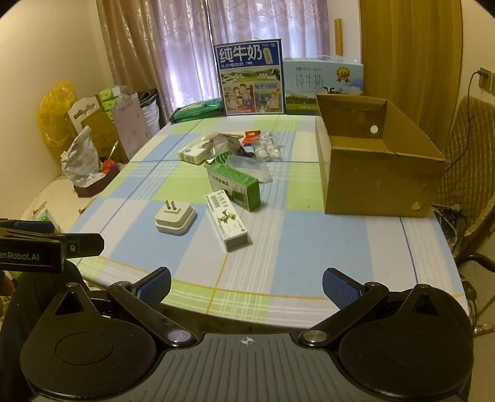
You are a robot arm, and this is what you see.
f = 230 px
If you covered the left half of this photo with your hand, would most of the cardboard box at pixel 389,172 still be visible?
yes
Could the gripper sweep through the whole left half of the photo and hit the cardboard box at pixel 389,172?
no
